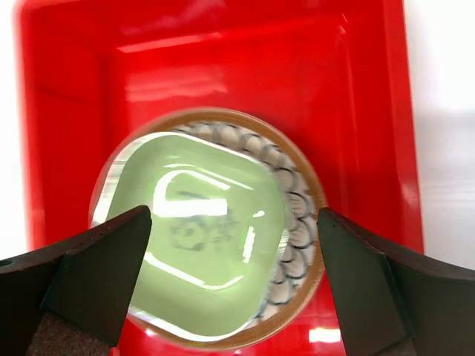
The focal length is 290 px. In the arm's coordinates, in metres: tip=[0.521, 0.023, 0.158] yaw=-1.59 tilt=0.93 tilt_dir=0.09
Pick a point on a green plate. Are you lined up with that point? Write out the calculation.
Green plate: pixel (217, 203)
Spot straight below the gripper: (252, 205)
Error right in the picture ≈ -0.029 m
Error up in the picture ≈ 0.001 m
Picture right, in the arm's axes = (cos(yaw), sin(yaw)) = (cos(-1.59), sin(-1.59)) = (-0.019, -1.000)
Picture up, in the arm's axes = (-sin(yaw), cos(yaw)) = (1.000, -0.019)
Move = error right × picture right + error up × picture up = -0.029 × (-0.019, -1.000) + 0.001 × (1.000, -0.019) = (0.002, 0.029) m
Target = tip + move = (0.521, 0.023) + (0.002, 0.029) = (0.523, 0.052) m
Distance to move = √(0.002² + 0.029²) = 0.029 m
Lined up (within 0.02 m)? 0.029 ≥ 0.02, so no
